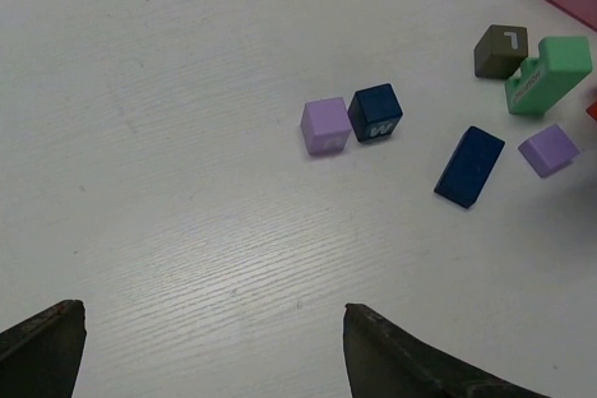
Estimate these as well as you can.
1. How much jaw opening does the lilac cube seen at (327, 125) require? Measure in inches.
1.4 inches
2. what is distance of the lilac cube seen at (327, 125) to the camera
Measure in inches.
14.7 inches
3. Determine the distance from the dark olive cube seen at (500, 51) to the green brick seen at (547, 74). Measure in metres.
0.047 metres
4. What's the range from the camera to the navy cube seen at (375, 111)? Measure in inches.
14.9 inches
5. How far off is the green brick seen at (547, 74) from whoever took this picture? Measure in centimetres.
35.8 centimetres
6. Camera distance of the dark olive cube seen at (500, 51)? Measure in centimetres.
39.1 centimetres
